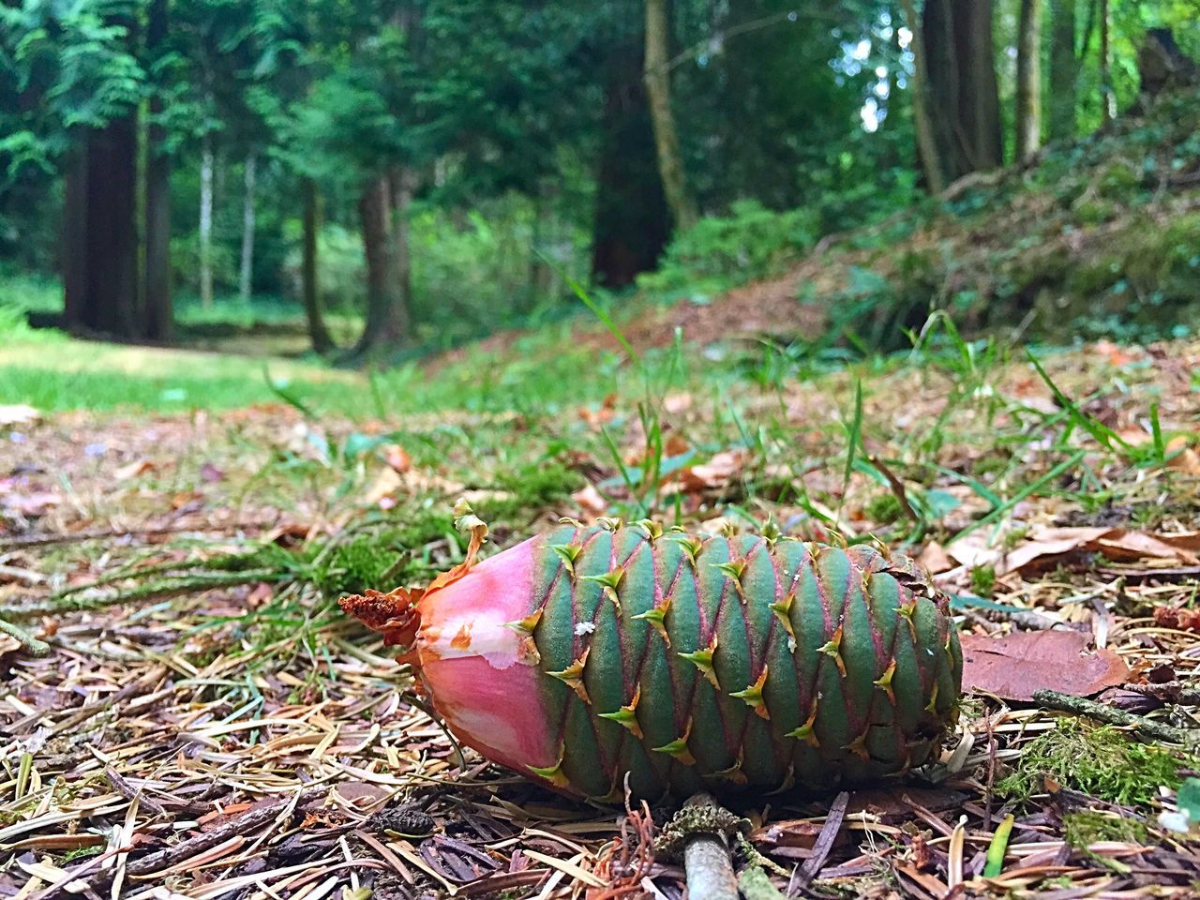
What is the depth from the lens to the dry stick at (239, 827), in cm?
19.7
